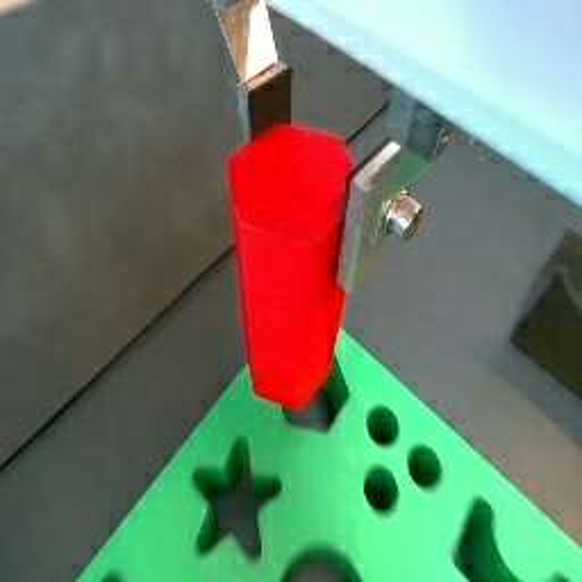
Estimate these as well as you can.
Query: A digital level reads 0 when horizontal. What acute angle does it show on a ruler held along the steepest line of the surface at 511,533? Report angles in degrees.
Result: 0
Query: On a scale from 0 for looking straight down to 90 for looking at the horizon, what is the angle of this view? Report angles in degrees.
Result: 37
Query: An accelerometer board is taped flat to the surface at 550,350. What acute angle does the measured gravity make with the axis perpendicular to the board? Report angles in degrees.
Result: 90
